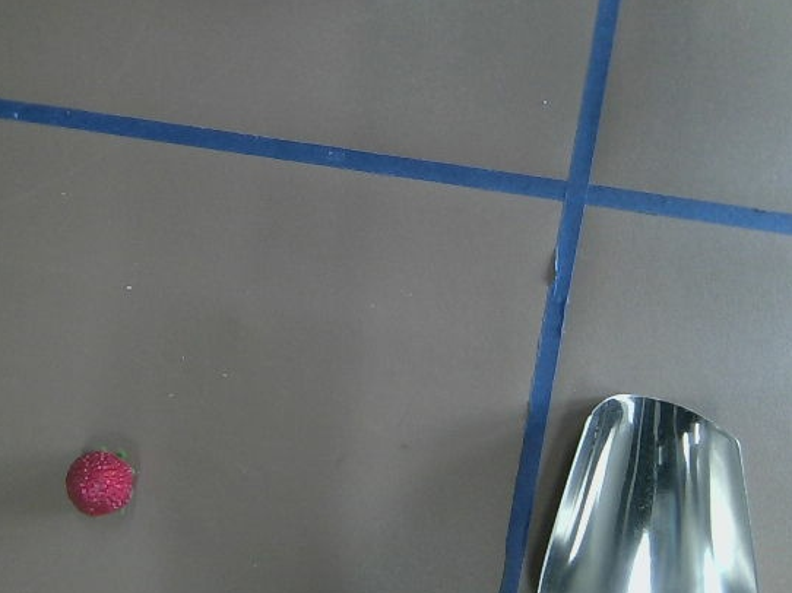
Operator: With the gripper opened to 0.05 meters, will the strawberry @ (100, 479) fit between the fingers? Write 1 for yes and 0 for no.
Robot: 1
